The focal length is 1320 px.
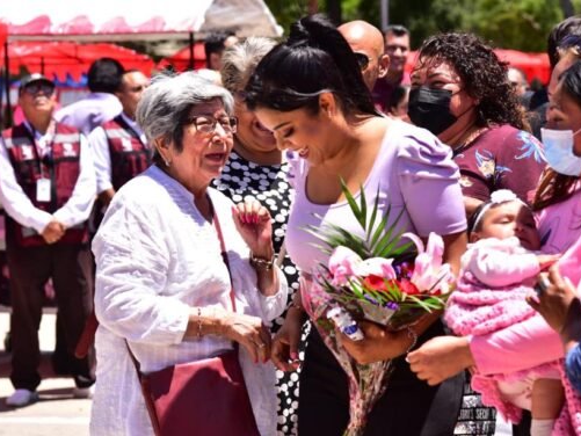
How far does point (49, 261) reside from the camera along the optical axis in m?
10.0

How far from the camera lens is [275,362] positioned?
468 cm

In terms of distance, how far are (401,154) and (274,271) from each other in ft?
3.42

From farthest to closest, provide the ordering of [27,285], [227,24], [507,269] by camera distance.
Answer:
[227,24] > [27,285] > [507,269]

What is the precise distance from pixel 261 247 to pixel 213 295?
248 mm

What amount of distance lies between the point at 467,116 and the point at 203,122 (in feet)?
3.82

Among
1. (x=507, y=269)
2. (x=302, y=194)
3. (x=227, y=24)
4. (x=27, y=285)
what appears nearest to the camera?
(x=507, y=269)

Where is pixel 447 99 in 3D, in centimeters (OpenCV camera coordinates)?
(63, -47, 526)

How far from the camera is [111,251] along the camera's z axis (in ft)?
15.1

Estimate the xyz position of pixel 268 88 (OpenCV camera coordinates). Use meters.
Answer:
(-0.07, -0.41, 4.15)

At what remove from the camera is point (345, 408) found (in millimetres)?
4265

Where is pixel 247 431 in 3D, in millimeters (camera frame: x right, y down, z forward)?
(-152, 756, 4652)

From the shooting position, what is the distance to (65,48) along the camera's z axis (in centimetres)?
1949

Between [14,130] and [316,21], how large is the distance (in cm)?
609

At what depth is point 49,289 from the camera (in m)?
11.0

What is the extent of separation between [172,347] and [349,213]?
0.98m

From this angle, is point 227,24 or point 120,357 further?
point 227,24

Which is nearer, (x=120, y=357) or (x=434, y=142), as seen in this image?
(x=434, y=142)

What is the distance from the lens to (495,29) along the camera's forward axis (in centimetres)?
3281

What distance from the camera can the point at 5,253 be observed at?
1126 cm

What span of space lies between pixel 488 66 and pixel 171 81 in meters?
1.36

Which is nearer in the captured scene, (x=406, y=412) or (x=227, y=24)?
(x=406, y=412)

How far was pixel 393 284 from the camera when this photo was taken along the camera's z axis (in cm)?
371
